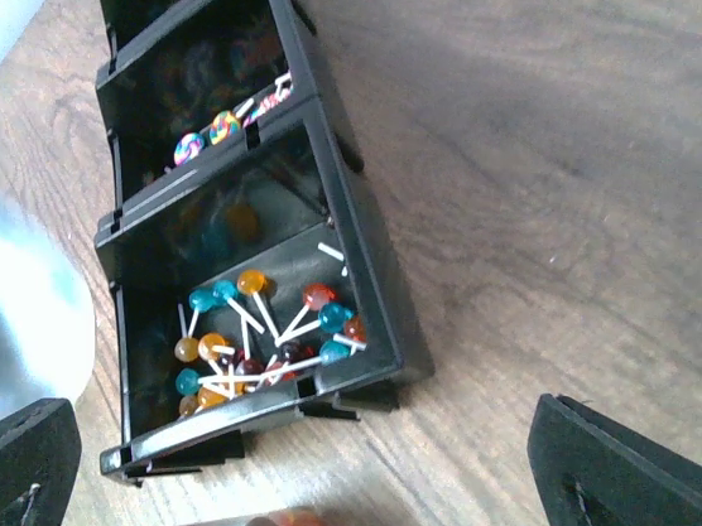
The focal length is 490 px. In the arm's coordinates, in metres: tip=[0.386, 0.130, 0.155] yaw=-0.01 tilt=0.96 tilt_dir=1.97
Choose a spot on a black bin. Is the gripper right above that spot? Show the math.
Black bin: at (169, 246)
Where the gripper would land: (466, 448)
Gap right in the picture ≈ -0.136 m
Gap up in the picture ≈ 0.103 m
Picture right, in the arm's axes = (cos(yaw), sin(yaw)) = (cos(-0.01), sin(-0.01)) = (1.000, -0.010)
Picture up, in the arm's axes = (-sin(yaw), cos(yaw)) = (0.010, 1.000)
Move = gap right * picture right + gap up * picture up = -0.136 * (1.000, -0.010) + 0.103 * (0.010, 1.000) = (-0.135, 0.104) m
Goal = tip + move = (0.386, 0.130) + (-0.135, 0.104) = (0.251, 0.234) m
Distance to move = sqrt((-0.135)^2 + 0.104^2) = 0.170 m
Lined up (within 0.02 m)? 0.170 >= 0.02, so no
